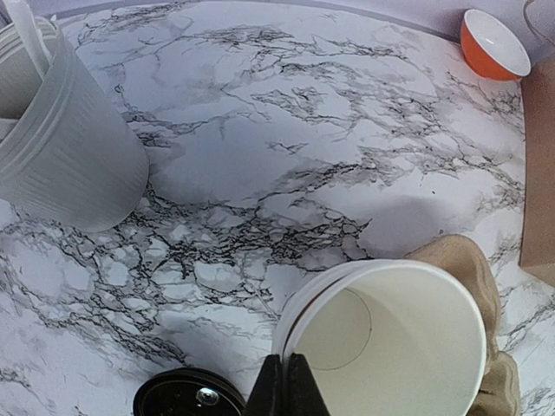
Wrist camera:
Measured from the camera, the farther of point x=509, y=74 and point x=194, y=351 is point x=509, y=74.
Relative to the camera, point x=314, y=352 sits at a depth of 18.2 cm.
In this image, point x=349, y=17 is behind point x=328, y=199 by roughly 6.0 cm.
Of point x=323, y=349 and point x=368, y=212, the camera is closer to point x=323, y=349.
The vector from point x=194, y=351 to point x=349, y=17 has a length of 41.0 cm.
